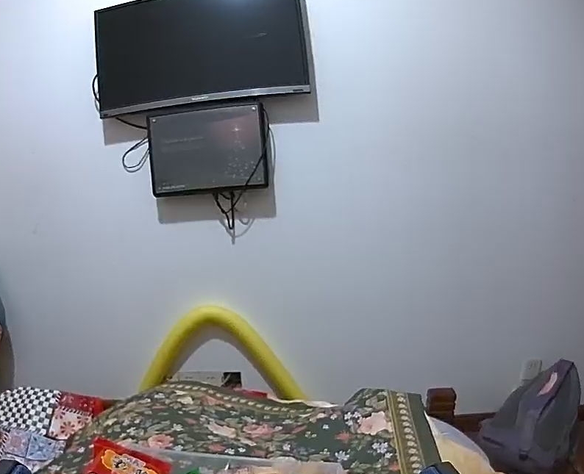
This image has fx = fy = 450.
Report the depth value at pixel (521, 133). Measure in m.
1.51 meters

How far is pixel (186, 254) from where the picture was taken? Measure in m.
1.58 meters

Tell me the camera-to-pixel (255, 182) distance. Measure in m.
1.47 meters

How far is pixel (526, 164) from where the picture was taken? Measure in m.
1.52 meters

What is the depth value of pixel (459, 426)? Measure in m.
1.63 meters

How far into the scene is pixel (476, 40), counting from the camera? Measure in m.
1.47 meters

